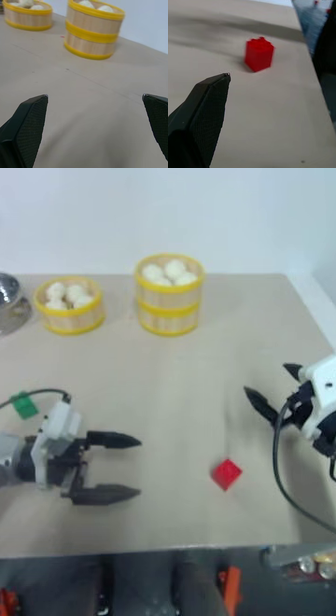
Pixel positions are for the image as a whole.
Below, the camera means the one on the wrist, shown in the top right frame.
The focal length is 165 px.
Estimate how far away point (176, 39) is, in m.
0.273
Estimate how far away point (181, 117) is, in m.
0.060
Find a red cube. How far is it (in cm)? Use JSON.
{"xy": [259, 54], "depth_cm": 22.4}
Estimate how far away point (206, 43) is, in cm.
27.7
